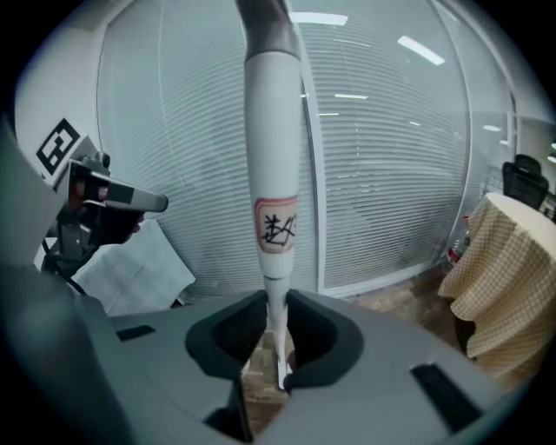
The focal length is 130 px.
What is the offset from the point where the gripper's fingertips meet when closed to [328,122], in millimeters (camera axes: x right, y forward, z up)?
(174, 253, 392)

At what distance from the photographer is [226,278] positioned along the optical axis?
0.72 m

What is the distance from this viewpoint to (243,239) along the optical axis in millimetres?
584

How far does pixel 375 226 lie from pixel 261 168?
692mm

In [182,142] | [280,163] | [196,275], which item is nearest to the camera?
[280,163]

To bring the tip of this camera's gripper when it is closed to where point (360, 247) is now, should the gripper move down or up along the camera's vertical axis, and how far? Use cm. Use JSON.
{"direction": "down", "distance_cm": 6.7}

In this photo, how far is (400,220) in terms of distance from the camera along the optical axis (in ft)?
1.77

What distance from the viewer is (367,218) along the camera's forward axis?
1.754ft

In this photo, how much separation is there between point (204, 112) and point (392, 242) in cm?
106.9

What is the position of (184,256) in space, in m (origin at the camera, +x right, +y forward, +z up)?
(-0.532, 0.638, -0.184)

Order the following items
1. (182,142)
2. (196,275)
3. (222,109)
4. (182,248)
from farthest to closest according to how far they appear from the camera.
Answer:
(196,275), (182,248), (182,142), (222,109)

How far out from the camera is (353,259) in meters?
0.65

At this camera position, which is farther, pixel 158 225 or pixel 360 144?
pixel 158 225

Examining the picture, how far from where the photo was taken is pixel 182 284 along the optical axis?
0.60 m

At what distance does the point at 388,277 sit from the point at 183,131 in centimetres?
141.8

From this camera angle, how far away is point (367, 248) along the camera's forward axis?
0.62m

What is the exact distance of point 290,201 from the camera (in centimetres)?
6.7

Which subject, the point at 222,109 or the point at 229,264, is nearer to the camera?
the point at 222,109

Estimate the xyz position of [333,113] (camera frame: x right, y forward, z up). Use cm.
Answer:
(18.1, 34.3, 37.0)

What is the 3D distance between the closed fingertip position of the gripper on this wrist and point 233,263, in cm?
61.9

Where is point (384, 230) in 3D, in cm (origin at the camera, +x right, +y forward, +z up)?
(54.2, 56.8, -3.3)

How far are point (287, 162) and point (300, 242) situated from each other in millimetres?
560

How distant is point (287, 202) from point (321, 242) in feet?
1.76

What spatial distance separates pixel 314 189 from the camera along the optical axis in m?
0.48

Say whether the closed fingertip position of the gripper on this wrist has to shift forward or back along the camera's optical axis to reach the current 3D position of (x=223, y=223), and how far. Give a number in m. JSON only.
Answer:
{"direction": "forward", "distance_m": 0.439}

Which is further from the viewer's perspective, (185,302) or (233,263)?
(185,302)

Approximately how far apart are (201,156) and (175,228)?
377 mm
